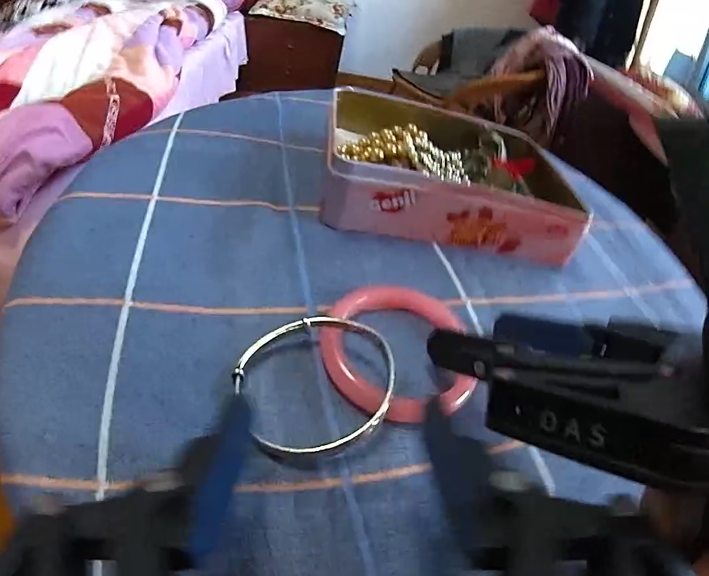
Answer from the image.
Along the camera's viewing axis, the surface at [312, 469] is 0.137 metres out.
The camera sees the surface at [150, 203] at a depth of 0.218 metres.
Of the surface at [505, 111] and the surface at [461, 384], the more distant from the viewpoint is the surface at [505, 111].
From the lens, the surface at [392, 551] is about 0.117 metres away.
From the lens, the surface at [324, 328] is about 0.185 metres away.
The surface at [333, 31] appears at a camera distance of 1.717 metres.
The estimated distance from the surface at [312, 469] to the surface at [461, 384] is 0.079 metres.
